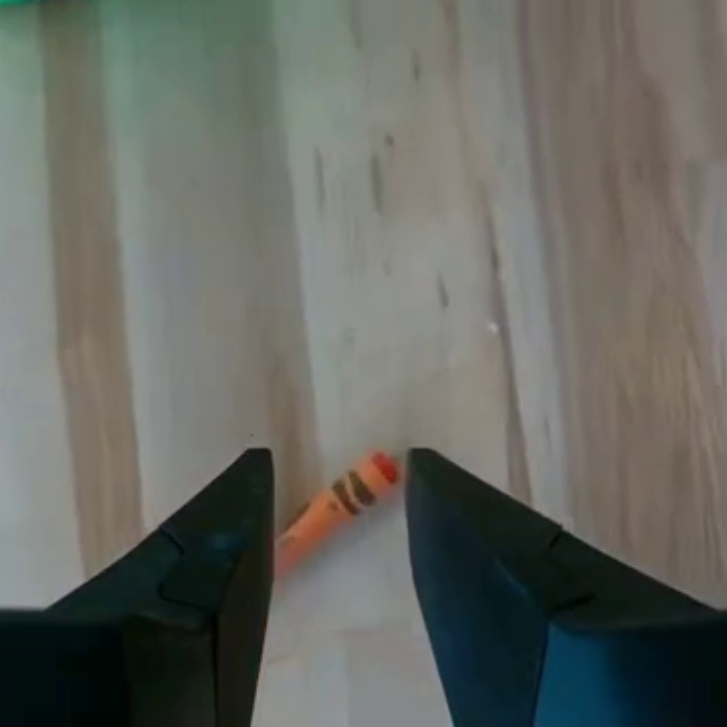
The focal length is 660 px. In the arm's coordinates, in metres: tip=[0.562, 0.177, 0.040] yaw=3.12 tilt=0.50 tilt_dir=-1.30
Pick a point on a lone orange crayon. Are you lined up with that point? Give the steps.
Lone orange crayon: pixel (340, 501)
Where the gripper would land: (359, 475)
Error right in the picture: about -0.004 m
Error up in the picture: about -0.006 m
Picture right, in the arm's axes = (cos(yaw), sin(yaw)) = (cos(3.12), sin(3.12)) = (-1.000, 0.022)
Picture up, in the arm's axes = (-sin(yaw), cos(yaw)) = (-0.022, -1.000)
Move = error right * picture right + error up * picture up = -0.004 * (-1.000, 0.022) + (-0.006) * (-0.022, -1.000) = (0.004, 0.006) m
Target = tip + move = (0.562, 0.177) + (0.004, 0.006) = (0.566, 0.183) m
Distance to move = sqrt(0.004^2 + 0.006^2) = 0.007 m
Lined up (within 0.02 m)? 0.007 < 0.02, so yes
